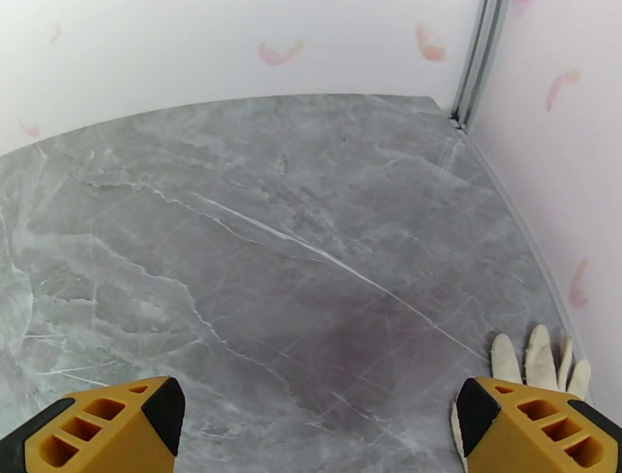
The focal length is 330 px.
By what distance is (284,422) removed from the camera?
198mm

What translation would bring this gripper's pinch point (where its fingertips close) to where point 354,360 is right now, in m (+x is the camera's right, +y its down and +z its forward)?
(0.022, 0.040, 0.140)

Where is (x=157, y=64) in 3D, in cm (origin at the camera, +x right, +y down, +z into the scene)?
(-23.7, -25.3, 38.2)

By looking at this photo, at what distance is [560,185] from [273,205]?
328 mm

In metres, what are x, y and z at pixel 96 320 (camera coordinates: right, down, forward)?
(-0.197, 0.072, 0.230)

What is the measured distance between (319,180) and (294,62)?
21.0 cm

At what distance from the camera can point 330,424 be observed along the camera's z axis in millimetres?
199

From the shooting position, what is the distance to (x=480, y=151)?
42.6 centimetres

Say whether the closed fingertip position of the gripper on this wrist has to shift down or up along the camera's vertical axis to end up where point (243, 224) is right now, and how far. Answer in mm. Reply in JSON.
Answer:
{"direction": "up", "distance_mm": 62}

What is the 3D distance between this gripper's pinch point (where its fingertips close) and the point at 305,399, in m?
0.14

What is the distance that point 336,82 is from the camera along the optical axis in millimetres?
458

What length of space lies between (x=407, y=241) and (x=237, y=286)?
15.7cm

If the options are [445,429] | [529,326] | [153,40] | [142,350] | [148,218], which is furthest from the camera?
[153,40]

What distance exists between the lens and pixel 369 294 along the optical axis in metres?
0.27

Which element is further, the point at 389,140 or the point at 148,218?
the point at 389,140

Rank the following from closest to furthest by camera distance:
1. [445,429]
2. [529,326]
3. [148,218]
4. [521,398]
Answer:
[521,398] → [445,429] → [529,326] → [148,218]

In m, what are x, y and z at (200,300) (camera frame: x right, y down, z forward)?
(-0.098, 0.050, 0.253)

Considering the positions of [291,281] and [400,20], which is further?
[400,20]

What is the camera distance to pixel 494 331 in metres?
0.24

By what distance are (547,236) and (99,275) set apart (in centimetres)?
49.1

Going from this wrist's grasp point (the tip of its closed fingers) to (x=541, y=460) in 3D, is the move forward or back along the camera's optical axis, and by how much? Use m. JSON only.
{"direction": "back", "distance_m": 0.046}

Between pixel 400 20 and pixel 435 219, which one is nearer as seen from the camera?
pixel 435 219

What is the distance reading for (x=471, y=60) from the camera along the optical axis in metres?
0.41

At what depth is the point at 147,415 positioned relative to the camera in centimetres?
6.8

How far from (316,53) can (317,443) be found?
1.516ft

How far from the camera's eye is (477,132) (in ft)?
1.50

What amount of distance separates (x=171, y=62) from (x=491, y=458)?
20.47 inches
